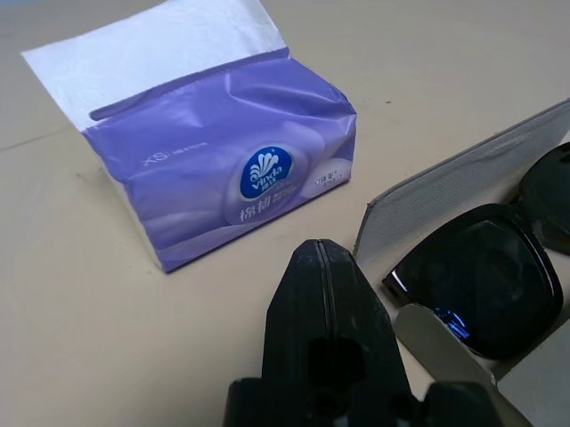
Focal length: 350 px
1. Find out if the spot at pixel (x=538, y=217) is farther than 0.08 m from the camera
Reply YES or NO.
YES.
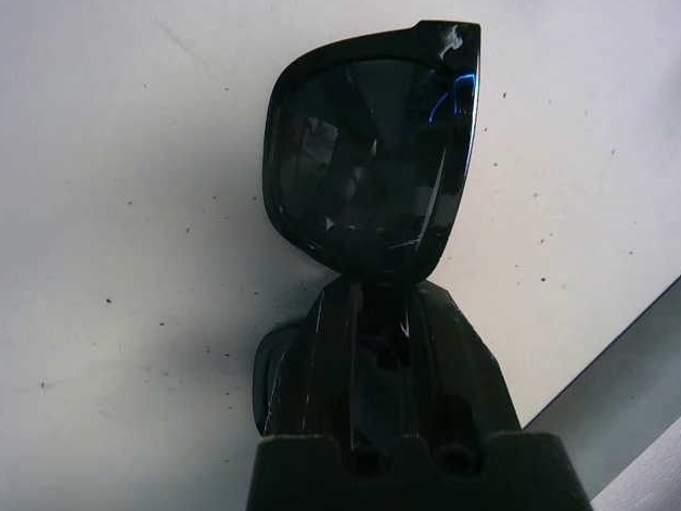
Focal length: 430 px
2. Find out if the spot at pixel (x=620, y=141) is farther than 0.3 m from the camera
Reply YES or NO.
NO.
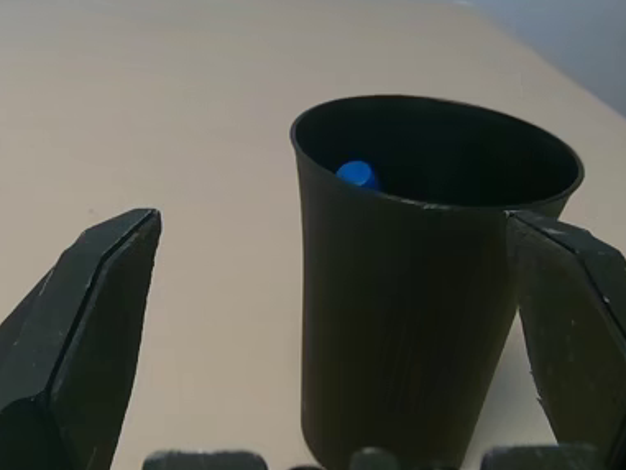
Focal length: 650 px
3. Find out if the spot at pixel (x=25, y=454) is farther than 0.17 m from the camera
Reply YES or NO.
NO.
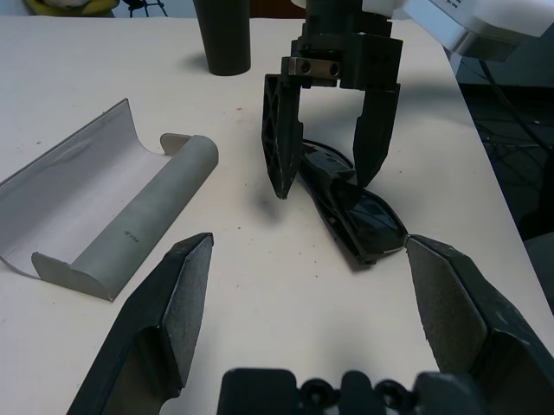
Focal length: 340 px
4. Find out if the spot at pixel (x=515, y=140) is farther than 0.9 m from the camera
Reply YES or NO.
YES.
